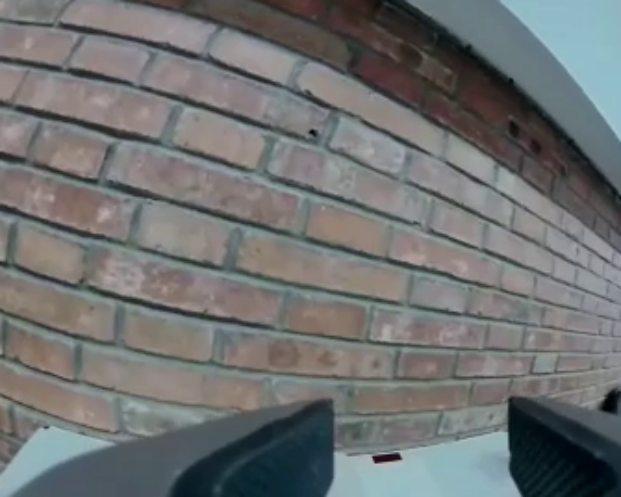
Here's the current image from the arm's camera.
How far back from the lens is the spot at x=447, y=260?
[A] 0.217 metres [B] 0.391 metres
B
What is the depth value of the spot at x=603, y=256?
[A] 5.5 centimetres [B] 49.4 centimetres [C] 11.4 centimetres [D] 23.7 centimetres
B
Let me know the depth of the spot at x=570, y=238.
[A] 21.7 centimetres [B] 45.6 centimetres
B
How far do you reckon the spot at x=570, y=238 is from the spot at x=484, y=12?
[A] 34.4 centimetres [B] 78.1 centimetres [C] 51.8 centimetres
C
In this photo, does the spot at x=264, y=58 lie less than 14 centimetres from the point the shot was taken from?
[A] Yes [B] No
B
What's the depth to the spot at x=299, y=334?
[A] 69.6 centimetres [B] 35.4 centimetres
B
